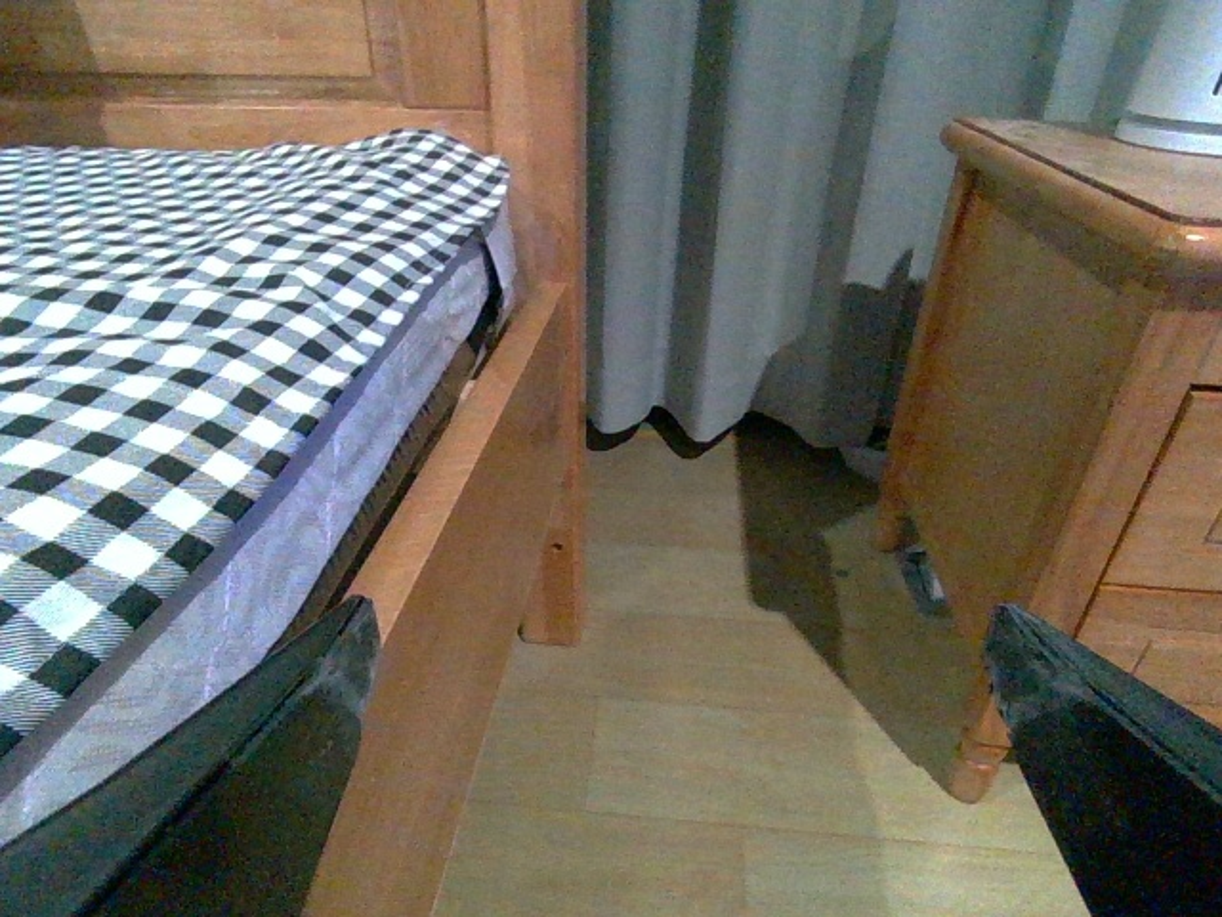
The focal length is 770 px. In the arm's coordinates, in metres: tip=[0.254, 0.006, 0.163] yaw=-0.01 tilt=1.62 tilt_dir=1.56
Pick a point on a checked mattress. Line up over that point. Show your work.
Checked mattress: pixel (189, 363)
Where the gripper would land: below the image
Error right in the image ≈ -0.146 m
Error up in the image ≈ 0.155 m
Image right, in the arm's axes = (cos(yaw), sin(yaw)) = (cos(-0.01), sin(-0.01)) = (1.000, -0.010)
Image up, in the arm's axes = (-sin(yaw), cos(yaw)) = (0.010, 1.000)
Move = error right * image right + error up * image up = -0.146 * (1.000, -0.010) + 0.155 * (0.010, 1.000) = (-0.144, 0.156) m
Goal = tip + move = (0.254, 0.006) + (-0.144, 0.156) = (0.110, 0.162) m
Distance to move = sqrt((-0.144)^2 + 0.156^2) = 0.212 m
Lined up to begin with (within 0.02 m)? 0.212 >= 0.02, so no
